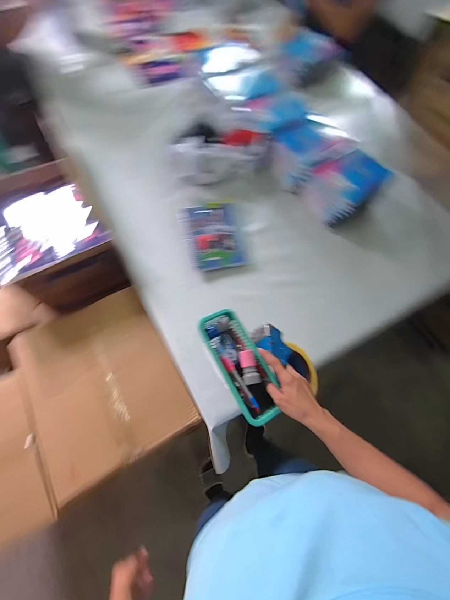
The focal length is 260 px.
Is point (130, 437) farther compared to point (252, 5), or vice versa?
point (252, 5)

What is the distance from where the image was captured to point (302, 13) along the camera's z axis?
51.57 inches

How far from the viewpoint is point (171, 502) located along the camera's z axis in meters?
1.383

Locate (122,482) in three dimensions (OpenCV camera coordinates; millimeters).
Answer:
(-569, 1018, 1477)

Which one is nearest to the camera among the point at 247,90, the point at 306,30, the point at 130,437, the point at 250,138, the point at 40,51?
the point at 130,437

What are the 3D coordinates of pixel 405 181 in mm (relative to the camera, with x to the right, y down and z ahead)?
(581, -382, 855)

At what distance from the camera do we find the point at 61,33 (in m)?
1.199

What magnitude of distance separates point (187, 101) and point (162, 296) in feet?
2.896

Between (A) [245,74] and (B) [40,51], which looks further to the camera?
(B) [40,51]

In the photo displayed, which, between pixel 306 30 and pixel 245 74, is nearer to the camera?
pixel 245 74

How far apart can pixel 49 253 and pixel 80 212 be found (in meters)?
0.479

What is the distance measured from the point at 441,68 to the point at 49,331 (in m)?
1.764

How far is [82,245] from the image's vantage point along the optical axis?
0.875 m

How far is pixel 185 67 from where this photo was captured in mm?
1204

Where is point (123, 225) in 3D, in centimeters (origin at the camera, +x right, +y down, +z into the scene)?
(-29.4, -21.6, 76.8)

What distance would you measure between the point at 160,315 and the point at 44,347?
0.987ft

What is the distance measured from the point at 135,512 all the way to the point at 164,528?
0.591 feet

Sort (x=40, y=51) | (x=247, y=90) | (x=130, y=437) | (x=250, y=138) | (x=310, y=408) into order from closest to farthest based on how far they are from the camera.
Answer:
(x=310, y=408)
(x=130, y=437)
(x=250, y=138)
(x=247, y=90)
(x=40, y=51)

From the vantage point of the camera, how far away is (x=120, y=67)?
1.194 m

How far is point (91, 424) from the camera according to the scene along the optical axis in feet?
2.204

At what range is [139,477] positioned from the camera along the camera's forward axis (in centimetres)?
146.2

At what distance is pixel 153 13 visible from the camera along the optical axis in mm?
1407

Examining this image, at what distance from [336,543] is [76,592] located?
186.2cm
